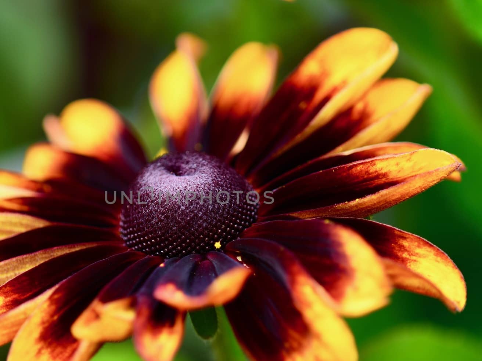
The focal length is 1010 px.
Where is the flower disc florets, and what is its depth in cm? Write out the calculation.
Position in the image: (186, 206)
Endpoints: (120, 219), (255, 192)
Size in pixels = √((255 - 120)² + (219 - 192)²) = 138 px
Real size ≈ 1.9 cm
Depth = focal length × real size / size in pixels = 1010 × 1.9 / 138 = 13.9 cm
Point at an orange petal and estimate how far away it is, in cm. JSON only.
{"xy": [11, 250], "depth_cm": 13.8}
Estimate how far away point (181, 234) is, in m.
0.136
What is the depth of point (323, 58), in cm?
14.4
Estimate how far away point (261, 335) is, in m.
0.120
